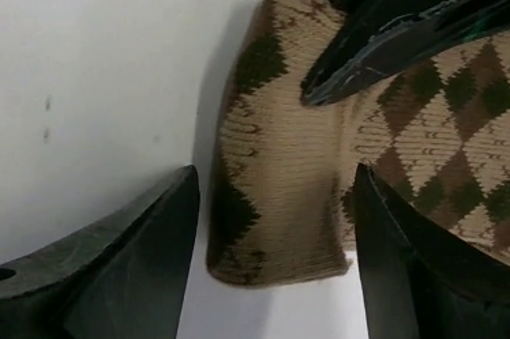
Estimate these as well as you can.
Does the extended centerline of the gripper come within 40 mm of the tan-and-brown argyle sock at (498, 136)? no
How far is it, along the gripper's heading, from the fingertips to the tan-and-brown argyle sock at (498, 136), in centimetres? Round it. Estimated 3 cm.
